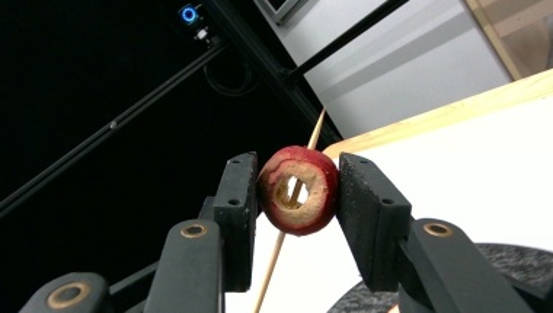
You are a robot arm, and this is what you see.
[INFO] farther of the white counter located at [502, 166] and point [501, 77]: point [501, 77]
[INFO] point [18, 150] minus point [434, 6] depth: -30 cm
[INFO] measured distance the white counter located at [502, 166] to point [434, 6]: 131 cm
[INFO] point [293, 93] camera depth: 158 cm
